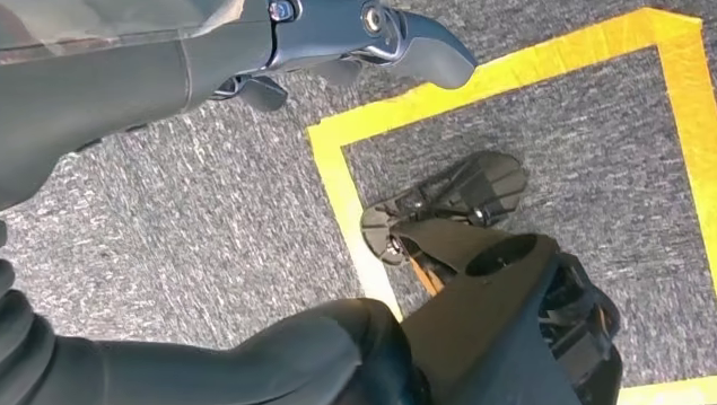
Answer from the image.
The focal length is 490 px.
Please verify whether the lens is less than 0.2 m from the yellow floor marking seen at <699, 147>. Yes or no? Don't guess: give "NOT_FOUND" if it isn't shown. No
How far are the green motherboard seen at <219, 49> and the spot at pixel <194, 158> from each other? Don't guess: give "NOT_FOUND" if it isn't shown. NOT_FOUND
